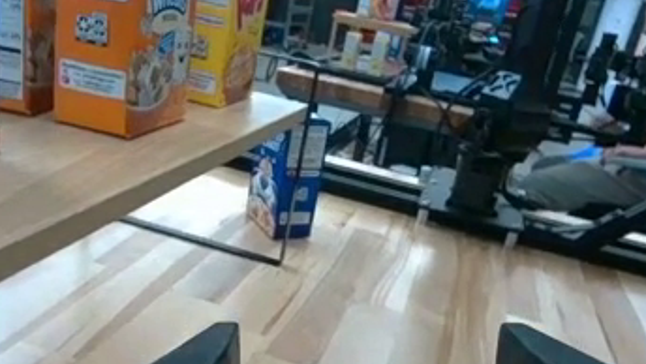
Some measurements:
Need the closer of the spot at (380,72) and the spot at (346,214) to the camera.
The spot at (346,214)
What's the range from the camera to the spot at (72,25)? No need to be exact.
30 centimeters
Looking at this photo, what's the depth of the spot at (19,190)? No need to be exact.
23 centimeters
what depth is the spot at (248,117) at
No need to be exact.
42 centimeters
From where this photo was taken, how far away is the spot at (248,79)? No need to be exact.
47 centimeters
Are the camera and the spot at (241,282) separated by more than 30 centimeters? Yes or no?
Yes
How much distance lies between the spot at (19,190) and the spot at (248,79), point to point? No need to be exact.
26 centimeters
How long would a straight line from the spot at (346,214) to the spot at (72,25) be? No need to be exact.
46 centimeters
